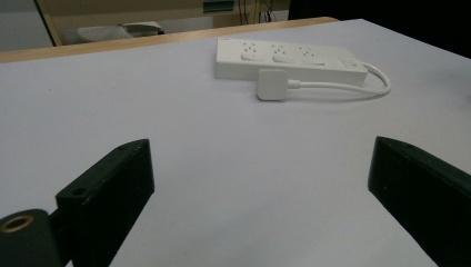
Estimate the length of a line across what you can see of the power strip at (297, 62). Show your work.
Actual span: about 21.1 cm
Endpoints: (217, 57), (364, 67)
Span in pixels = sqrt((364 - 217)^2 + (67 - 57)^2) = 147 px
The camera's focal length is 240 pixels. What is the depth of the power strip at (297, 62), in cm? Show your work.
Distance = focal length * actual span / span in pixels = 240 * 21.1 / 147 = 34.4 cm
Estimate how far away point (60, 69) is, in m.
0.315
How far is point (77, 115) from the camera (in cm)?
25.1
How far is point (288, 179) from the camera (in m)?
0.210
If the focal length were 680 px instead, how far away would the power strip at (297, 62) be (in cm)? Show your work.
Distance = focal length * actual span / span in pixels = 680 * 21.1 / 147 = 97.6 cm
